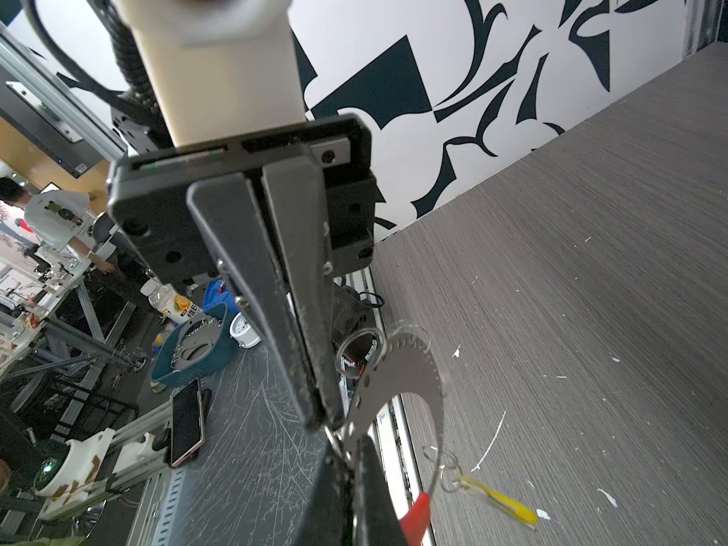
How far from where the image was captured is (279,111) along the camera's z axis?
112mm

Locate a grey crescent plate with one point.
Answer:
[408,378]

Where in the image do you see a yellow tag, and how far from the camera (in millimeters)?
(498, 499), 328 millimeters

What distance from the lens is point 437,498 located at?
0.361 metres

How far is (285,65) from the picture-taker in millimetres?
101

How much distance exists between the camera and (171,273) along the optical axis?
0.416ft

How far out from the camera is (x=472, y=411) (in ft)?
1.313

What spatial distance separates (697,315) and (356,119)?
43.8 centimetres

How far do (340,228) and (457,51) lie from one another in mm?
587

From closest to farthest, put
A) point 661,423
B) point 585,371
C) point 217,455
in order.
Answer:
point 661,423, point 585,371, point 217,455

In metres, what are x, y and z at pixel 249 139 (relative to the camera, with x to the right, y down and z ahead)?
(-0.043, -0.047, 0.113)

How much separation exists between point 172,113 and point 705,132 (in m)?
0.691

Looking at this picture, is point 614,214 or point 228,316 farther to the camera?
point 228,316

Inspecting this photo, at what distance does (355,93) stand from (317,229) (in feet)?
1.881

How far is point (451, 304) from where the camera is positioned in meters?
0.514

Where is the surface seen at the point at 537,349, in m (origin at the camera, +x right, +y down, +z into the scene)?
(0.222, 0.093, 0.407)

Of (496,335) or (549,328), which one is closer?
(549,328)

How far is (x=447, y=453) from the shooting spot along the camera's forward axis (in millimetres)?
382

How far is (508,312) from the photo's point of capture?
0.457 m
